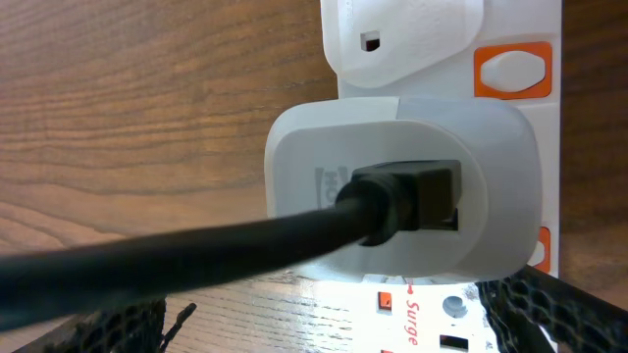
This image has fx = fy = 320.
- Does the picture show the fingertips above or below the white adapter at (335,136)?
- In the picture, the fingertips are below the white adapter at (335,136).
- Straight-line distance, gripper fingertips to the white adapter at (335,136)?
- Distance is 4.7 cm.
